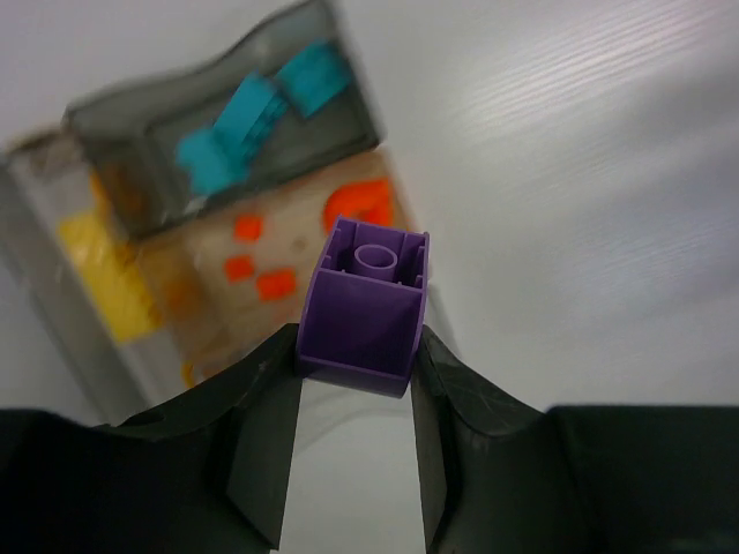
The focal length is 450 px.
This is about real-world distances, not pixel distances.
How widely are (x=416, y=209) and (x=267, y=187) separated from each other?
0.335ft

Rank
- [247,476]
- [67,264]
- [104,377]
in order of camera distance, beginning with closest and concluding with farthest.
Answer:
[247,476] < [67,264] < [104,377]

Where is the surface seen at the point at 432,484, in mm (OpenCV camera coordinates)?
(11, 38, 84)

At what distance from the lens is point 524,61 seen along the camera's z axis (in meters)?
0.284

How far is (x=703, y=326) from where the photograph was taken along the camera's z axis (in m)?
0.324

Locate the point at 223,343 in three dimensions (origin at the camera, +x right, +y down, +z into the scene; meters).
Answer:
(-0.105, 0.042, 0.317)

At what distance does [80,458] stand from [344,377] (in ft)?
0.296

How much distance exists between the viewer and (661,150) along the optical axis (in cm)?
29.4

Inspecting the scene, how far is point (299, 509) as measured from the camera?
385 mm

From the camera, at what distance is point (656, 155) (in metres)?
0.295

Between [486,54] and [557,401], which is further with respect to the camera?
[557,401]

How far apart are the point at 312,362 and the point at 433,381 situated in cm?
4.3

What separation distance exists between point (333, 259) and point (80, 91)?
0.887 ft

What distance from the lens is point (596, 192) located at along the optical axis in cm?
30.3

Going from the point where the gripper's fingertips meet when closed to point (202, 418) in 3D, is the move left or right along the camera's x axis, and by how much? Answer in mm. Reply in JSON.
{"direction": "left", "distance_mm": 22}

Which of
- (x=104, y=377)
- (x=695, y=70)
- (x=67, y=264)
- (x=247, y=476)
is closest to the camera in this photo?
(x=247, y=476)

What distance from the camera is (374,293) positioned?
12.8 cm

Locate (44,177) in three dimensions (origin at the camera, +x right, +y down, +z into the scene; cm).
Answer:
(-23.2, -7.5, 31.5)

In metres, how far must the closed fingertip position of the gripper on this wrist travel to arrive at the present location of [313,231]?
0.180

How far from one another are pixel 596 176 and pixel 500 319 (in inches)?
4.61

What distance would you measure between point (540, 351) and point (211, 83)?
11.63 inches

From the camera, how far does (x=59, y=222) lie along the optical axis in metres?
0.322

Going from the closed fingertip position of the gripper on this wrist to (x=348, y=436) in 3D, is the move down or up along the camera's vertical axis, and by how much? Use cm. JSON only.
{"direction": "down", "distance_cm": 10.8}

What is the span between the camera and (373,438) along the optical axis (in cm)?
36.3

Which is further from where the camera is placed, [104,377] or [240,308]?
[104,377]

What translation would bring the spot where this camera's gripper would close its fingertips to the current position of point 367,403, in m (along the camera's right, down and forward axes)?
(0.002, 0.078, 0.205)

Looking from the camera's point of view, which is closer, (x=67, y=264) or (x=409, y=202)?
(x=409, y=202)
